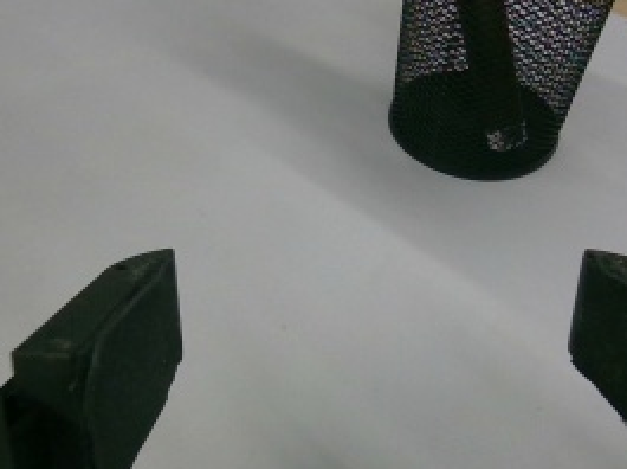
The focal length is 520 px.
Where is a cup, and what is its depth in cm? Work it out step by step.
Location: (500, 69)
Edge pixels: (398, 53), (582, 75)
Apparent size = sqrt((582 - 398)^2 + (75 - 53)^2) = 185 px
Real size ≈ 7.6 cm
Distance from the camera = focal length * real size / apparent size = 520 * 7.6 / 185 = 21.4 cm
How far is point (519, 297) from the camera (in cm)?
19.5
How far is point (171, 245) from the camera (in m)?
0.210
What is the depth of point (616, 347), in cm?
8.5
